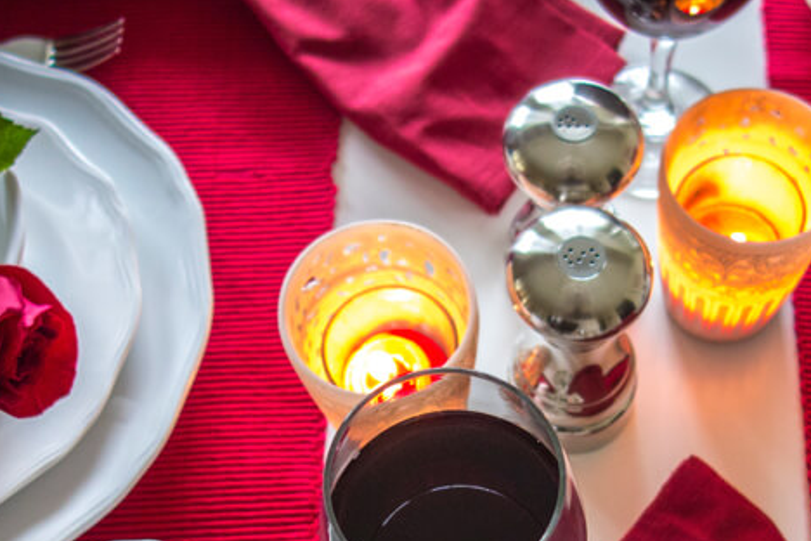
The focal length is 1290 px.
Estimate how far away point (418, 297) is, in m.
0.534
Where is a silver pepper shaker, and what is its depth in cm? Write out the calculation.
Location: (577, 318)
Edge pixels: (576, 205), (581, 448)
Size in the image = sqrt((581 - 576)**2 + (448 - 205)**2) = 243 px
True size ~ 8.9 cm
Distance from the camera = focal length * true size / size in the image = 1290 * 8.9 / 243 = 47.2 cm
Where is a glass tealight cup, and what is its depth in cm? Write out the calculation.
Location: (744, 208)
Edge pixels: (704, 337), (778, 92)
Size in the image = sqrt((778 - 704)**2 + (337 - 92)**2) = 256 px
True size ~ 10.4 cm
Distance from the camera = focal length * true size / size in the image = 1290 * 10.4 / 256 = 52.4 cm
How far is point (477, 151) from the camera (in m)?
0.590
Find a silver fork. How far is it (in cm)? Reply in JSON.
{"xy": [23, 45], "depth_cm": 59.5}
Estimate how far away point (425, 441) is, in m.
0.438
